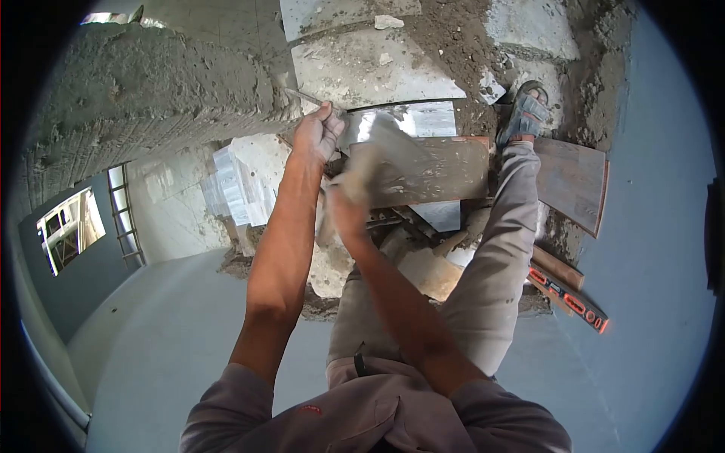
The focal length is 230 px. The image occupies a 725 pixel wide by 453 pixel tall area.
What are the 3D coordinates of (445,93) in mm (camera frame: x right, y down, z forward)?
(182, -336, 451)

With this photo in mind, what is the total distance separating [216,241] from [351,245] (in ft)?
10.425

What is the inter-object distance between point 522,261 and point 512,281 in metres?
0.047

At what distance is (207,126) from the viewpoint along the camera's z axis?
0.230 meters

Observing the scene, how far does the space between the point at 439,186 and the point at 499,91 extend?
362 mm

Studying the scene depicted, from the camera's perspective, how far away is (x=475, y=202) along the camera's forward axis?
0.692 meters

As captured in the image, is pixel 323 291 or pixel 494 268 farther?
pixel 323 291

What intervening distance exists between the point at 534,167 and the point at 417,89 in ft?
1.187

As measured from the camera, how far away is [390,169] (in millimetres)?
608

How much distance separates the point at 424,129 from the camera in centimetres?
57.7

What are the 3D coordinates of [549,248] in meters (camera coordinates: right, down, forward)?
(0.854, 0.056, 0.855)

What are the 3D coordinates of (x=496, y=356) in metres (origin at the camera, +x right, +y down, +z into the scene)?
(0.246, 0.233, 0.356)

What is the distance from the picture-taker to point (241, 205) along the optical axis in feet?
3.378

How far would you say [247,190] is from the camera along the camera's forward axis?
38.80 inches

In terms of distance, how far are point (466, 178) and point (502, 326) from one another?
17.13 inches

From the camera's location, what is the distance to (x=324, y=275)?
4.290ft

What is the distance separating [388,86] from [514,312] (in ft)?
1.806

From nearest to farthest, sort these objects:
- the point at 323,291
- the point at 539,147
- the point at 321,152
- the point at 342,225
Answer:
the point at 321,152
the point at 342,225
the point at 539,147
the point at 323,291

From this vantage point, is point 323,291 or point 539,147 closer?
point 539,147

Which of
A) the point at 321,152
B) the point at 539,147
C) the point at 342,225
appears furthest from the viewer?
the point at 539,147

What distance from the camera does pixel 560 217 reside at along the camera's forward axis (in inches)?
29.59

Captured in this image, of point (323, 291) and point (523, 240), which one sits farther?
point (323, 291)

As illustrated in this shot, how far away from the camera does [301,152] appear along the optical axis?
12.44 inches
